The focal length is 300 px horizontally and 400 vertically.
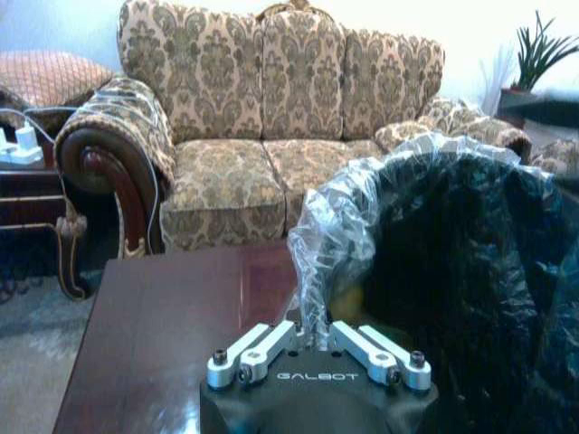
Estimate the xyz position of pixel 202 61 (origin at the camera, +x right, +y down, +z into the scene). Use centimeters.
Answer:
(-49.6, -64.6, 161.7)

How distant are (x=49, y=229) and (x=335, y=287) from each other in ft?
4.849

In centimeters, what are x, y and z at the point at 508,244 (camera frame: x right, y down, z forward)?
(17.2, 1.6, 23.2)

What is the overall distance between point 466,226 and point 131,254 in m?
1.252

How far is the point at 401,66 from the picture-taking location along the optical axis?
1.960 meters

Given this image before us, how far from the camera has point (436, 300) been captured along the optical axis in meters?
0.280

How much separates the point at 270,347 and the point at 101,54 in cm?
208.6

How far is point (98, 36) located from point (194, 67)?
61.8 centimetres

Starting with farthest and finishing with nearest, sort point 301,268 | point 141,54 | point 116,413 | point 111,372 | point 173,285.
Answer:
point 141,54
point 173,285
point 111,372
point 116,413
point 301,268

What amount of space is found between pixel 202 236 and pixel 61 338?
0.660 metres

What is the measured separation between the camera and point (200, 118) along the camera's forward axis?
1.663m

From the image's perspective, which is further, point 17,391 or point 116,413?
point 17,391

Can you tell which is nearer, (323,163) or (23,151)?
(23,151)

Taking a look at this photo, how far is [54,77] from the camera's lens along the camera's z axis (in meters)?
1.345

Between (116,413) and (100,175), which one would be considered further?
(100,175)

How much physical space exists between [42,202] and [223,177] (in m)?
0.704

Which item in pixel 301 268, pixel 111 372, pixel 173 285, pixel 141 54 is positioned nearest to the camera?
pixel 301 268

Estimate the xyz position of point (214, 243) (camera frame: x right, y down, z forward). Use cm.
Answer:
(-33.5, 8.2, 127.2)

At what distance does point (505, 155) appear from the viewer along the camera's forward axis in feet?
0.758

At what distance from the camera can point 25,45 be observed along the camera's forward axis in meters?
1.613

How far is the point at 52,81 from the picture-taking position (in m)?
1.325

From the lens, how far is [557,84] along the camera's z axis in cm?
271.6

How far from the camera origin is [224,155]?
152.9 cm
